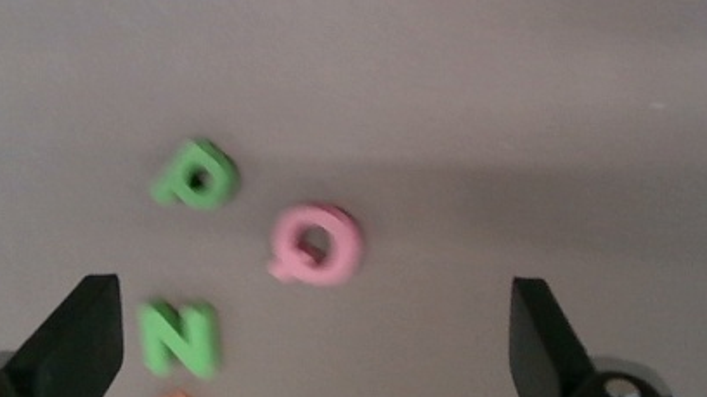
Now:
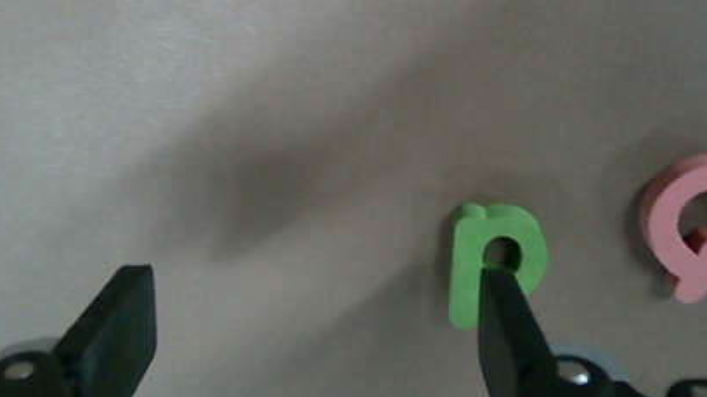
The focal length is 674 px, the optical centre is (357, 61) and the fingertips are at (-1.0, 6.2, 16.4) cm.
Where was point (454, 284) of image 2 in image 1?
[164, 174]
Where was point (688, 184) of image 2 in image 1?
[314, 215]
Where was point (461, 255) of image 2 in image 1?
[176, 161]
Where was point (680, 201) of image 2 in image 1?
[307, 222]
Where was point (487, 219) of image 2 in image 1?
[202, 152]
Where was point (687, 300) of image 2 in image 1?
[273, 275]
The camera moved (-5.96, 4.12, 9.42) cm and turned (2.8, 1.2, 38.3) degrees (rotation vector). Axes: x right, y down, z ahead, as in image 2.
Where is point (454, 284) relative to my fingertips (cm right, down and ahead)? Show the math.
Same point in image 1: (164, 174)
Lens distortion: small
Corrected for the turn = (164, 174) rotated by (-2.8, -1.2, -38.3) degrees = (272, 309)
Shift in x = 272 − 454 = -182 px
Pixels from centre = 272 − 357 = -85 px
Depth = (focal length × move right − pixels from centre × move ahead) ÷ shift = (674 × (-5.96) − (-85) × 9.42) ÷ (-182) = (-4017.04 − (-800.7)) ÷ (-182) = -3216.34 ÷ (-182) = 17.7 cm
Right of the camera = (x − centre x) × depth ÷ focal length = (454 − 357) × 17.7 ÷ 674 = 2.5 cm
Down from the camera = (y − centre y) × depth ÷ focal length = (284 − 61) × 17.7 ÷ 674 = 5.9 cm
Offset = (right, down, depth) − fingertips = (2.5, 5.9, 17.7) − (-1.0, 6.2, 16.4) = (3.5, -0.3, 1.3) cm
Between the fingers? maybe
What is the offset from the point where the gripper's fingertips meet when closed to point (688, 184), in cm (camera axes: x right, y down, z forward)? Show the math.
Same point in image 1: (314, 215)
Lens distortion: small
Corrected for the turn = (314, 215) rotated by (-2.8, -1.2, -38.3) degrees = (417, 246)
Shift in x = 417 − 688 = -271 px
Pixels from centre = 417 − 357 = 60 px
Depth = (focal length × move right − pixels from centre × move ahead) ÷ shift = (674 × (-5.96) − 60 × 9.42) ÷ (-271) = (-4017.04 − 565.2) ÷ (-271) = -4582.24 ÷ (-271) = 16.9 cm
Right of the camera = (x − centre x) × depth ÷ focal length = (688 − 357) × 16.9 ÷ 674 = 8.3 cm
Down from the camera = (y − centre y) × depth ÷ focal length = (184 − 61) × 16.9 ÷ 674 = 3.1 cm
Offset = (right, down, depth) − fingertips = (8.3, 3.1, 16.9) − (-1.0, 6.2, 16.4) = (9.3, -3.1, 0.5) cm
Between the fingers? no
